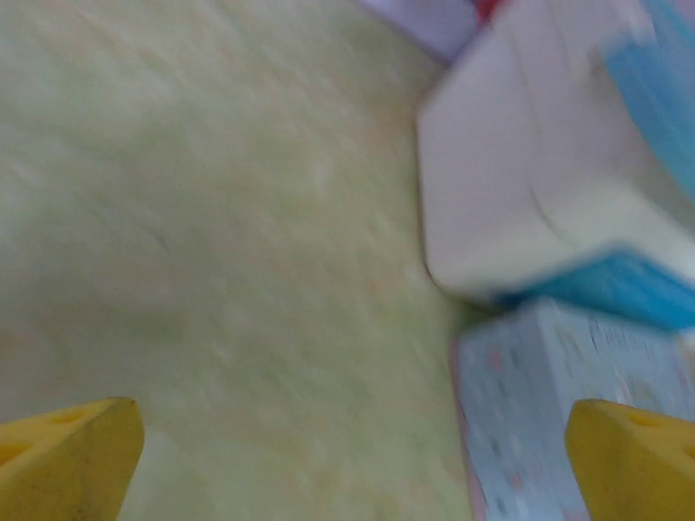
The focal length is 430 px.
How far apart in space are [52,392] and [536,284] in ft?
0.931

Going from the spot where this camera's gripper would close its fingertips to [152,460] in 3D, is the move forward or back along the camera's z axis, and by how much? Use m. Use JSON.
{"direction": "forward", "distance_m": 0.080}

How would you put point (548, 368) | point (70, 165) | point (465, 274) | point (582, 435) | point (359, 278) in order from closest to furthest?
point (582, 435) < point (70, 165) < point (548, 368) < point (359, 278) < point (465, 274)

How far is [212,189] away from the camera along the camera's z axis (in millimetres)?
247

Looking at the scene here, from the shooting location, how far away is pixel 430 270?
31.6 cm

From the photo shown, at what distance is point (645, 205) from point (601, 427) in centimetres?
17.2

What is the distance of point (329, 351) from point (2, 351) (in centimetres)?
14.8

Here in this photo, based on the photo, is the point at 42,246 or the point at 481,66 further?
the point at 481,66

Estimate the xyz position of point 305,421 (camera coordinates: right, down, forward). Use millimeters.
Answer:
(-21, 83, 218)

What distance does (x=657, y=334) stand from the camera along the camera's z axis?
319 mm

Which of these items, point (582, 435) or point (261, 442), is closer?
point (582, 435)

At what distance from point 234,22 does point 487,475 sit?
35.8cm

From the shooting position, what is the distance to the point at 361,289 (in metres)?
0.277

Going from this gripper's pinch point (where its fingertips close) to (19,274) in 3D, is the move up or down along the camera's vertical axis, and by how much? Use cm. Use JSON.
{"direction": "up", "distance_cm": 2.4}

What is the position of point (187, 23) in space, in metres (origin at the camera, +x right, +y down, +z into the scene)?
(-0.111, -0.165, 0.294)

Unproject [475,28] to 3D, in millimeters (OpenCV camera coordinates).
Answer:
(147, -267, 487)

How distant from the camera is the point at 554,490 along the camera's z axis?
0.211 m

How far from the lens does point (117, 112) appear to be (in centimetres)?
23.5

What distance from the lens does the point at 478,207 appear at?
27.9 cm

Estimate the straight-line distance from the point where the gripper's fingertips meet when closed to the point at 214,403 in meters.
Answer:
0.126

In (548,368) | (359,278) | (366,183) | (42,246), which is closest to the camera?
(42,246)

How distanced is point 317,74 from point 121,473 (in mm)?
332

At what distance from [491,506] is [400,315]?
122 millimetres

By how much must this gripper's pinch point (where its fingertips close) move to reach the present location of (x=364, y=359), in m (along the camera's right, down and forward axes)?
(0.009, 0.030, 0.160)

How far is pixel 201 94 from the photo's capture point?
274mm

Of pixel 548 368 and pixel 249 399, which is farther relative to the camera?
pixel 548 368

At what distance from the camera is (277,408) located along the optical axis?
213 millimetres
